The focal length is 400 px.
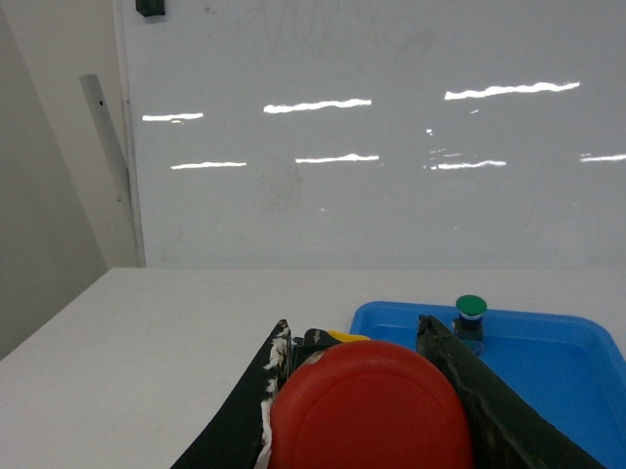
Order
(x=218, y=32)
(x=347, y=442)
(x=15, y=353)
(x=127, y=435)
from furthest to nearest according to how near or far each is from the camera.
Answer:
(x=218, y=32), (x=15, y=353), (x=127, y=435), (x=347, y=442)

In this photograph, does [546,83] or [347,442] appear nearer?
[347,442]

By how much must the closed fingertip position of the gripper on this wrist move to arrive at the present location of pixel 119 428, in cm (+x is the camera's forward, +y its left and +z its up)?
(38.2, 25.7, -20.6)

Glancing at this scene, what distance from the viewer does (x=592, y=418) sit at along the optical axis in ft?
1.365

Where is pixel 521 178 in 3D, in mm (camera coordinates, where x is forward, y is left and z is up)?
(677, -346, 113)

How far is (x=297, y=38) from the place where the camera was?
718 millimetres

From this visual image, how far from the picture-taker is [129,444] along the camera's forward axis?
1.511ft

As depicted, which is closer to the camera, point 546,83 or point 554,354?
point 554,354

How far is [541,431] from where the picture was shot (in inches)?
2.49

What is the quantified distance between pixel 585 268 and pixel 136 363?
0.754 m

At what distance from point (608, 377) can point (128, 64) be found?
95.0 cm

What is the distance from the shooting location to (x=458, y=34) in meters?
0.659

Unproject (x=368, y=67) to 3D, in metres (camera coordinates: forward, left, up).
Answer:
(0.698, -0.083, 0.313)

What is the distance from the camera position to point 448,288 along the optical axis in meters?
0.657

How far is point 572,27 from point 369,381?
2.533 feet

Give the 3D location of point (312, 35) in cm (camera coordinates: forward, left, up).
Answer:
(71.2, 1.6, 37.8)

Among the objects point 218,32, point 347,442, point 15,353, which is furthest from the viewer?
point 218,32

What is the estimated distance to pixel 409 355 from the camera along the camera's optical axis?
7.3cm

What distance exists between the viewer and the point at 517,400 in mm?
70

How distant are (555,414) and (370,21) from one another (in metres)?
0.656

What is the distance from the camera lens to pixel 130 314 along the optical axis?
69.4cm

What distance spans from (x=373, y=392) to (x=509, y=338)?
21.07 inches

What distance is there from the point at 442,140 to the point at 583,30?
0.265 meters

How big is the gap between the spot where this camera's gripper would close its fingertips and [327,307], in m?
0.553

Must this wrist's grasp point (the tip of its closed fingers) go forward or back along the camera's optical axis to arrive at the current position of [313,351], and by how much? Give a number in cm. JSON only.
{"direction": "back", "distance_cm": 1.9}

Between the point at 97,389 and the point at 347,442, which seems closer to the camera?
the point at 347,442

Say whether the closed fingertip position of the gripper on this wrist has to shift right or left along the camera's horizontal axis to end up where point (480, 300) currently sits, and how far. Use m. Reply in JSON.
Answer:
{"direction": "right", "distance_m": 0.191}
